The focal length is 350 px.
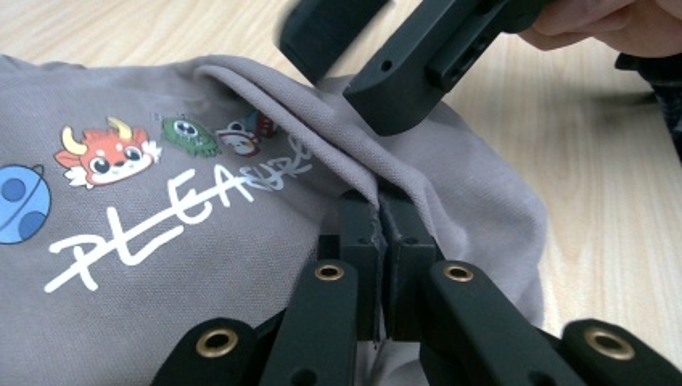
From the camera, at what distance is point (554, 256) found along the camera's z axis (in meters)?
0.162

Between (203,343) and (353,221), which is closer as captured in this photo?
(203,343)

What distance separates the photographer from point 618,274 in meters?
0.159

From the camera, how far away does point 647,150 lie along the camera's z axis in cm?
21.0

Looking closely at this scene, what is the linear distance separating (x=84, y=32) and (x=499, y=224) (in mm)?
297

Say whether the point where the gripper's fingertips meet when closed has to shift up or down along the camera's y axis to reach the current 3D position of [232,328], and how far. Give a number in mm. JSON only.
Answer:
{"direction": "down", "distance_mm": 17}

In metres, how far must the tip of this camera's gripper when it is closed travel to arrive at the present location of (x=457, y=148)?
0.058

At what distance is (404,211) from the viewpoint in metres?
0.095

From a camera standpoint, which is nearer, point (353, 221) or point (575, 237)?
point (353, 221)

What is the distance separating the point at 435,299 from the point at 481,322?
12mm

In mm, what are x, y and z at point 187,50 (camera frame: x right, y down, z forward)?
(-105, -98, 241)

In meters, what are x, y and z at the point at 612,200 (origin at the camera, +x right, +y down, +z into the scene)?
(0.146, 0.004, 0.184)

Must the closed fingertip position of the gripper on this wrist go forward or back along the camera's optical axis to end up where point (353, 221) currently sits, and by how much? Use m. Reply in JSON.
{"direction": "back", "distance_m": 0.021}

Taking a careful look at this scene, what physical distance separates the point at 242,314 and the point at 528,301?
0.104 meters

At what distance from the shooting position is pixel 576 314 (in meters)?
0.146

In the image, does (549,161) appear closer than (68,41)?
Yes

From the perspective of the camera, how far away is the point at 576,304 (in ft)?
0.489

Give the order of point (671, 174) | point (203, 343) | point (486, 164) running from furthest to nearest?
point (671, 174) > point (486, 164) > point (203, 343)

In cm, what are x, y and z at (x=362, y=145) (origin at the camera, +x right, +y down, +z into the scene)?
(0.7, -1.5, 10.8)

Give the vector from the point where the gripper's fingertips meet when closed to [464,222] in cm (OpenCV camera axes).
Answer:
(4.0, 0.6, 3.0)

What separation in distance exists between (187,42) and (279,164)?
150 millimetres

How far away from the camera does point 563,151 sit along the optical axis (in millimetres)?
205

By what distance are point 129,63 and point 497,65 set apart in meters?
0.257

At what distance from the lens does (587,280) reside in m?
0.156

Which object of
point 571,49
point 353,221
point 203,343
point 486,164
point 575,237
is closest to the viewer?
point 203,343

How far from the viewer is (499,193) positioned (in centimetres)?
13.5
